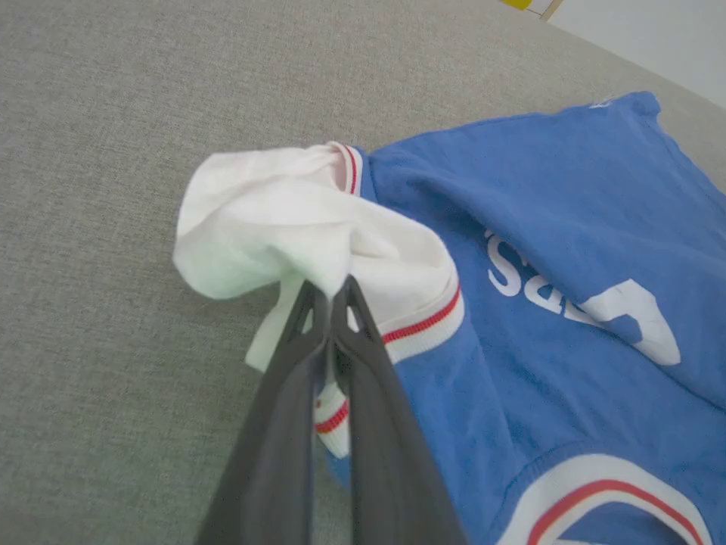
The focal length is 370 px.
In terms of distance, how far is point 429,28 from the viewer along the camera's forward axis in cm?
26.3

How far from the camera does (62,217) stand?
13.3cm

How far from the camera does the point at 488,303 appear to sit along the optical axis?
182mm

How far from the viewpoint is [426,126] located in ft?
0.70

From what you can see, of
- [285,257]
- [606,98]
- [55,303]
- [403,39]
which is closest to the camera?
[285,257]

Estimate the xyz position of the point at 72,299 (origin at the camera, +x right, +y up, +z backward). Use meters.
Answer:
(-0.110, -0.011, -0.126)

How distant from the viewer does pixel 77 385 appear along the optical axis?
12.0cm

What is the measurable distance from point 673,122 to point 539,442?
1.081 feet

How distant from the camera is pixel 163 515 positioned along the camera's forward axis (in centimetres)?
12.0

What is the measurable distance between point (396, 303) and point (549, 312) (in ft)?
0.35

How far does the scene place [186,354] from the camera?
135 mm

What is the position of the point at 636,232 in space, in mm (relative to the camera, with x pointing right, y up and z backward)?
(164, 25, -237)

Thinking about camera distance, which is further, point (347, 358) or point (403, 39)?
point (403, 39)

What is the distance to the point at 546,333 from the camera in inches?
7.34

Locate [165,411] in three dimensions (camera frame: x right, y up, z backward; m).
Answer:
(-0.072, -0.051, -0.128)

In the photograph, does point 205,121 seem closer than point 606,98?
Yes

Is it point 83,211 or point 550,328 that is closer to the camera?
point 83,211

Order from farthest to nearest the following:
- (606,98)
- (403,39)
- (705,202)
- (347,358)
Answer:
(606,98), (705,202), (403,39), (347,358)

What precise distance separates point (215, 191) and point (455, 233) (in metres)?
0.11

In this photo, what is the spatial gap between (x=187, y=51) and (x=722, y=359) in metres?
0.33

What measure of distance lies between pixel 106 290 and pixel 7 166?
71 mm

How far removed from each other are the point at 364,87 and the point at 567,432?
0.671 feet

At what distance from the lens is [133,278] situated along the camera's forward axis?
5.36 inches
